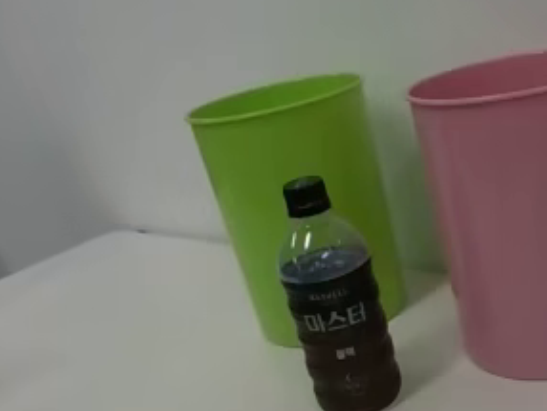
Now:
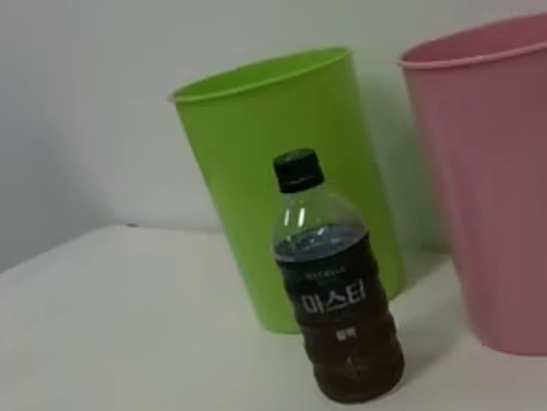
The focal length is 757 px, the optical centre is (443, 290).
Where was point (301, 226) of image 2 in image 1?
[306, 249]
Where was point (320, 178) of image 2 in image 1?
[327, 204]
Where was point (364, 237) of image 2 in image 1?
[366, 262]
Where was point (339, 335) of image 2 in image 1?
[339, 354]
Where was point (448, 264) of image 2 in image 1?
[447, 288]
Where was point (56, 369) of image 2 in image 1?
[63, 373]
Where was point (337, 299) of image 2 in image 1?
[338, 319]
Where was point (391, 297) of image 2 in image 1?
[390, 317]
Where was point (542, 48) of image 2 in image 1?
[542, 92]
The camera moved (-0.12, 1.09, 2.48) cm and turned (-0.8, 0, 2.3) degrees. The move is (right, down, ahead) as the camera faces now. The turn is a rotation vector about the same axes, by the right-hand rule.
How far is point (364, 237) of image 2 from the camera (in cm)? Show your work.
Match in image 1: (366, 262)
Lens distortion: small
Corrected for the turn = (366, 262) rotated by (0.8, 0, -2.3) degrees = (365, 255)
Disparity in y = 255 − 237 = 18 px
Pixels from centre = 255 − 290 = -35 px
Depth = (focal length × move down − pixels from centre × move ahead) ÷ disparity = (757 × 1.09 − (-35) × 2.48) ÷ 18 = (825.13 − (-86.8)) ÷ 18 = 911.93 ÷ 18 = 50.7 cm
